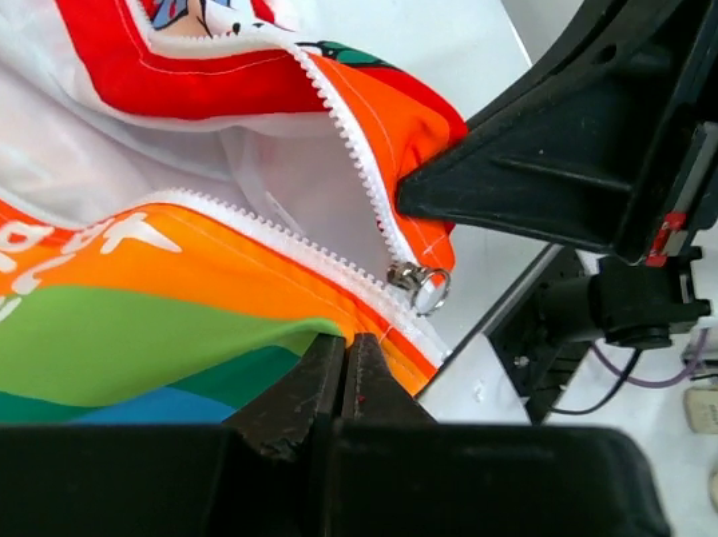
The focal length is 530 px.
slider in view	Yes
